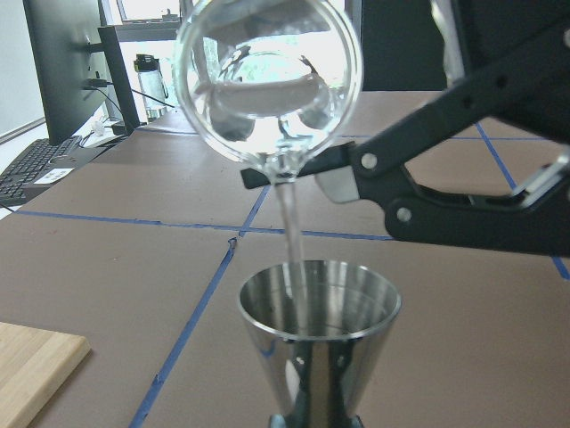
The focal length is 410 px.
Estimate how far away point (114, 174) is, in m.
0.800
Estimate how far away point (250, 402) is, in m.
0.350
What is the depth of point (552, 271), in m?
0.473
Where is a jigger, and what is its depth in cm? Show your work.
Pixel: (317, 356)
Edges: (254, 344), (382, 344)
Size in the image = 382 - 254 = 128 px
Actual size: about 5.7 cm
Depth = focal length * actual size / size in the image = 410 * 5.7 / 128 = 18.3 cm
